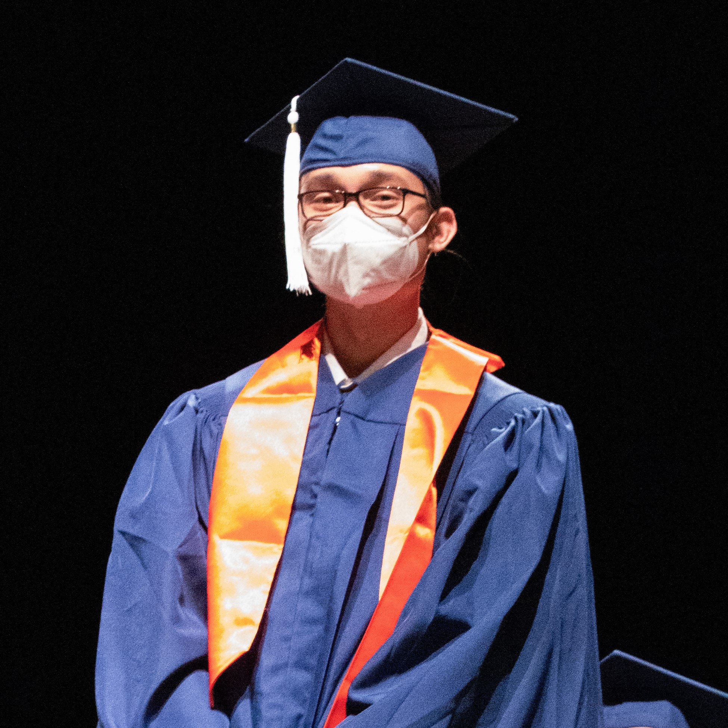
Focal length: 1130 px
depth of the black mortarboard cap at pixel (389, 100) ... 125.2 centimetres.
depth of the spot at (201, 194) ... 152.7 centimetres.
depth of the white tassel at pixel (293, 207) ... 125.3 centimetres.
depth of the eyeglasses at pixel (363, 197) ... 121.6 centimetres.
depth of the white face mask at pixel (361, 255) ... 119.9 centimetres.
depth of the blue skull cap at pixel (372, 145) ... 122.1 centimetres.
